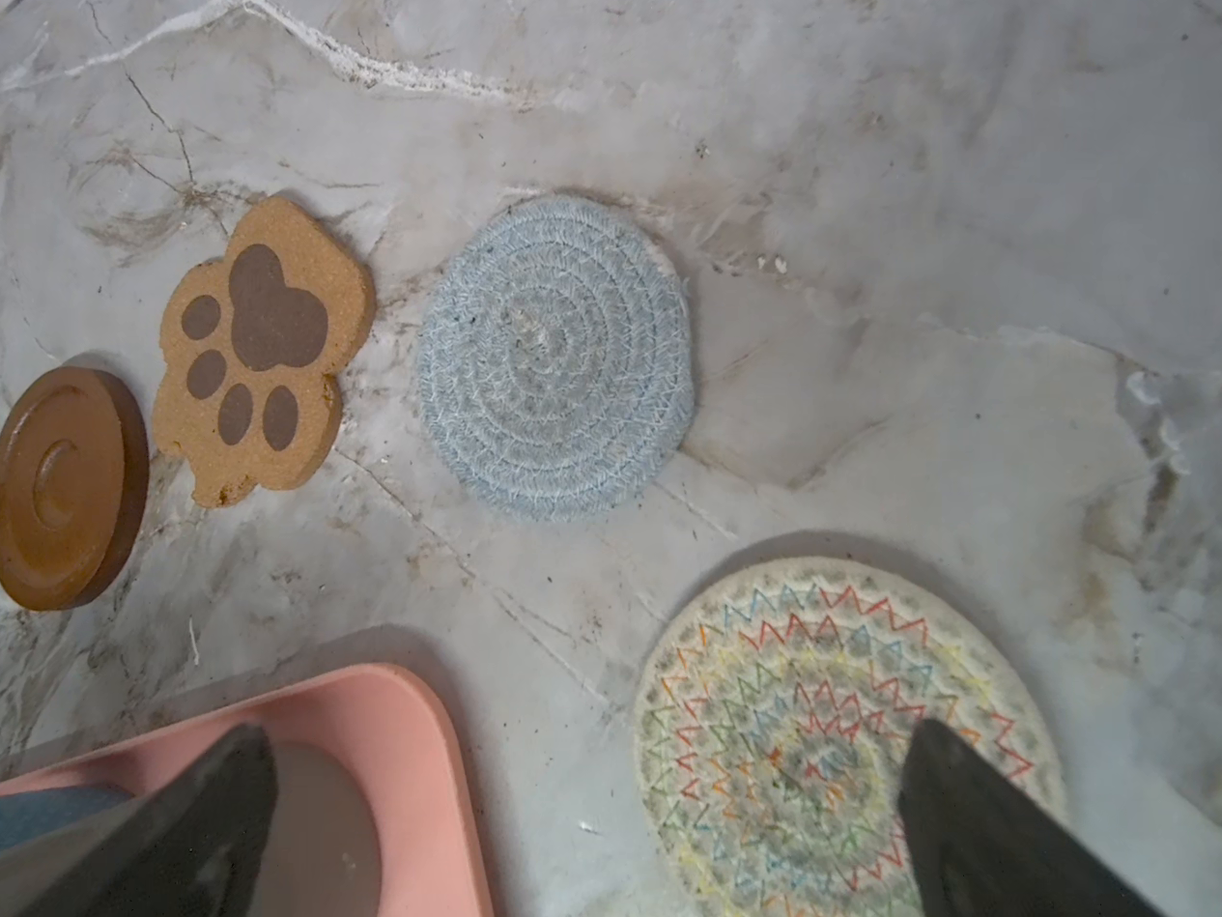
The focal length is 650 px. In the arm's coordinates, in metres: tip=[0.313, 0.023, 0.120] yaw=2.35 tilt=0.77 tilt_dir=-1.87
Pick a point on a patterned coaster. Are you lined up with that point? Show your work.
Patterned coaster: pixel (779, 694)
Where the gripper would land if it went straight down: (735, 647)
Gap right in the image: about 0.011 m
Gap up in the image: about -0.011 m
Image right, in the arm's axes = (cos(yaw), sin(yaw)) = (cos(2.35), sin(2.35)) = (-0.703, 0.711)
Image up, in the arm's axes = (-sin(yaw), cos(yaw)) = (-0.711, -0.703)
Move = gap right * image right + gap up * image up = 0.011 * (-0.703, 0.711) + (-0.011) * (-0.711, -0.703) = (0.000, 0.016) m
Goal = tip + move = (0.313, 0.023) + (0.000, 0.016) = (0.313, 0.039) m
Distance to move = sqrt(0.000^2 + 0.016^2) = 0.016 m
Lined up (within 0.02 m)? 0.016 < 0.02, so yes
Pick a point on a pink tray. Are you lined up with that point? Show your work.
Pink tray: pixel (378, 706)
Where the gripper would land if it went straight down: (735, 647)
Gap right in the image: about -0.126 m
Gap up in the image: about -0.028 m
Image right, in the arm's axes = (cos(yaw), sin(yaw)) = (cos(2.35), sin(2.35)) = (-0.703, 0.711)
Image up, in the arm's axes = (-sin(yaw), cos(yaw)) = (-0.711, -0.703)
Move = gap right * image right + gap up * image up = -0.126 * (-0.703, 0.711) + (-0.028) * (-0.711, -0.703) = (0.108, -0.070) m
Goal = tip + move = (0.313, 0.023) + (0.108, -0.070) = (0.421, -0.047) m
Distance to move = sqrt(0.108^2 + (-0.070)^2) = 0.129 m
Lined up (within 0.02 m)? 0.129 >= 0.02, so no
